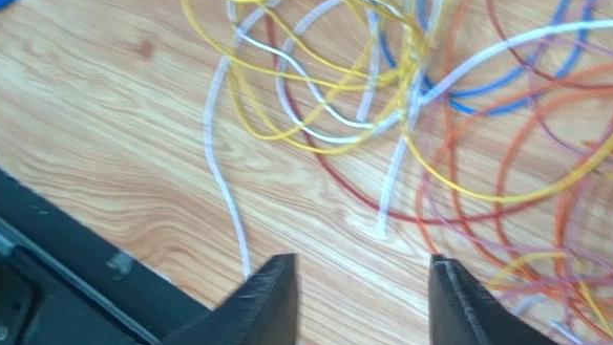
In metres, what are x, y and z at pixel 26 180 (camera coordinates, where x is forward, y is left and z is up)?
(0.481, 0.190, -0.006)

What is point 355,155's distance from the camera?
324mm

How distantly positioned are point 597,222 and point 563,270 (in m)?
0.022

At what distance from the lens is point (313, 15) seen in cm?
35.8

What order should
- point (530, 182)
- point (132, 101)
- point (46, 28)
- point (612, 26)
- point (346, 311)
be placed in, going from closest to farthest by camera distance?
point (612, 26), point (530, 182), point (346, 311), point (132, 101), point (46, 28)

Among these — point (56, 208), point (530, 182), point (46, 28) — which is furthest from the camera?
point (46, 28)

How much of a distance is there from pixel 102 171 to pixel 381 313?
21.9 centimetres

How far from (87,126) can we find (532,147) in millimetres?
297

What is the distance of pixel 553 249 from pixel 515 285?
0.069 feet

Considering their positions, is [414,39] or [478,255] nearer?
[478,255]

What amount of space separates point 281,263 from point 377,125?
190 millimetres

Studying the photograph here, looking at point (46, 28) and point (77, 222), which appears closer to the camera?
point (77, 222)

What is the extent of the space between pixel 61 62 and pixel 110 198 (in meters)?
0.122

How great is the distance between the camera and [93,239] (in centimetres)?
43.9

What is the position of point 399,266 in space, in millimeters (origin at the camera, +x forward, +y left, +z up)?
(298, -42, -42)

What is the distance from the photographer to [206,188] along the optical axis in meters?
0.379

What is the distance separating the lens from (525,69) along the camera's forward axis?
281 millimetres

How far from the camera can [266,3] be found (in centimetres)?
38.1

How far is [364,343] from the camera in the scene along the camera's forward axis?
30.0cm

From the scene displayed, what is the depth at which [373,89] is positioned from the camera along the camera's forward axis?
32.6 cm

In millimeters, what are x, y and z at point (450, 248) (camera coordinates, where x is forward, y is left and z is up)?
(284, -62, -32)

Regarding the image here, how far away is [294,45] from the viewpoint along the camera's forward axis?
1.188ft

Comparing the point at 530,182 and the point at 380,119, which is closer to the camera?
the point at 530,182
